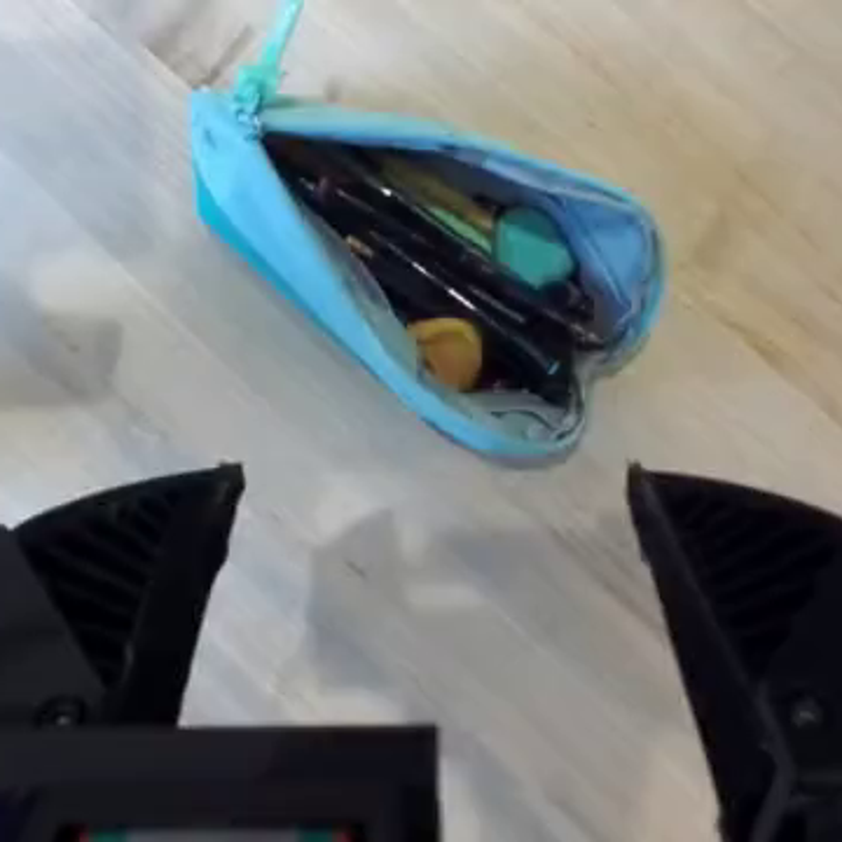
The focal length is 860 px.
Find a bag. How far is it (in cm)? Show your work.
Pixel: (513, 424)
Opposite edges: (343, 343), (467, 136)
Apparent size = √((467 − 343)² + (343 − 136)²) = 241 px
Real size ≈ 9.5 cm
Depth = focal length × real size / apparent size = 860 × 9.5 / 241 = 33.9 cm
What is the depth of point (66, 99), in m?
0.449
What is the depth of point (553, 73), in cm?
44.2
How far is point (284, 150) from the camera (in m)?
0.376
